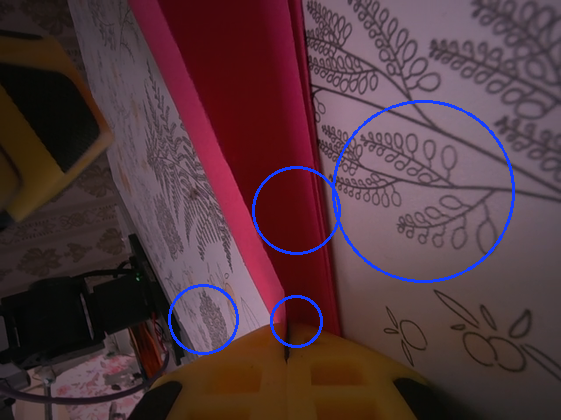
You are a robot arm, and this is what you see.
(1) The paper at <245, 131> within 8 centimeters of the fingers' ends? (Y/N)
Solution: Y
